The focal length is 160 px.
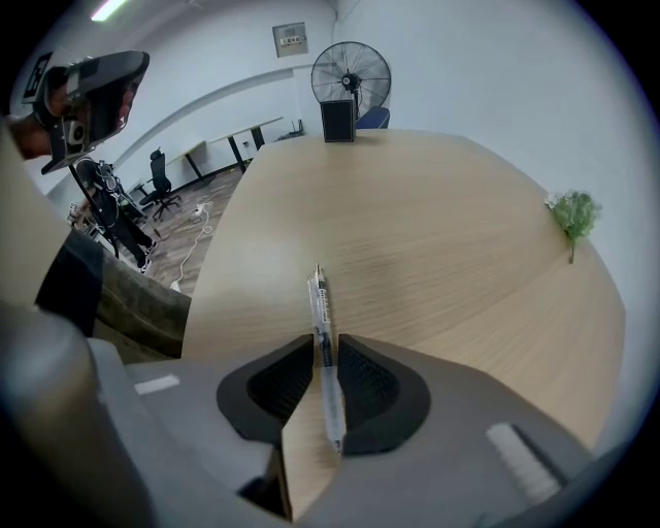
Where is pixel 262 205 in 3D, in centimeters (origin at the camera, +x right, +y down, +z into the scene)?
(-11.2, -9.0, 25.2)

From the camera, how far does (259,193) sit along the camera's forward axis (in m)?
0.280

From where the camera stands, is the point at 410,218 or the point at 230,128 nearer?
the point at 410,218

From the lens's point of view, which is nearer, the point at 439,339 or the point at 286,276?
the point at 439,339

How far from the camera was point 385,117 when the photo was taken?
26.02 inches

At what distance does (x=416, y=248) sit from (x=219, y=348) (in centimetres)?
23.9

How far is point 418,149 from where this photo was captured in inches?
14.44

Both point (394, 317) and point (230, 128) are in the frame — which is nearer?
point (394, 317)

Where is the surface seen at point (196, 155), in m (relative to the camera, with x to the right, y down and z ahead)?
(-2.622, -2.054, 2.244)

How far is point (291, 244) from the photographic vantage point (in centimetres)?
19.2

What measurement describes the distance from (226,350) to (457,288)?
242 millimetres

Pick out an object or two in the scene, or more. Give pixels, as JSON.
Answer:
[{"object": "standing fan", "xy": [351, 73]}, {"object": "marker", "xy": [322, 341]}]

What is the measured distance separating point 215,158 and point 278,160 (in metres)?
3.402

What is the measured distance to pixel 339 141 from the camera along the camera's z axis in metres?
0.409

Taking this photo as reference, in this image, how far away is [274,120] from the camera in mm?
1349

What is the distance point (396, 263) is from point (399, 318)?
0.195 ft

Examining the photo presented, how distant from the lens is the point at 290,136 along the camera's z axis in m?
2.216

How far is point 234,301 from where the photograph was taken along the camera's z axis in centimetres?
15.3
